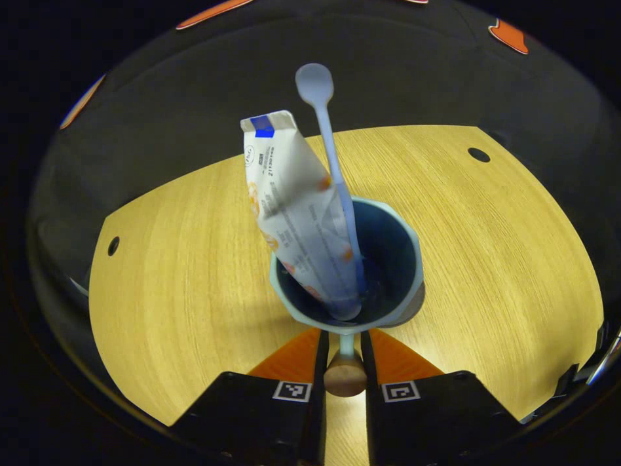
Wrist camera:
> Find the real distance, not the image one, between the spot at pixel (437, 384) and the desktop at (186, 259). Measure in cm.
32.6 cm
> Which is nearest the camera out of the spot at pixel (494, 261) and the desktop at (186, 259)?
the spot at pixel (494, 261)
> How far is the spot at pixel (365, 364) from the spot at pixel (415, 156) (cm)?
36.6 cm
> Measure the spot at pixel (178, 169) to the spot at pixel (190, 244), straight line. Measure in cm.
24.3 cm
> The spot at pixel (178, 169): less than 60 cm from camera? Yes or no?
yes
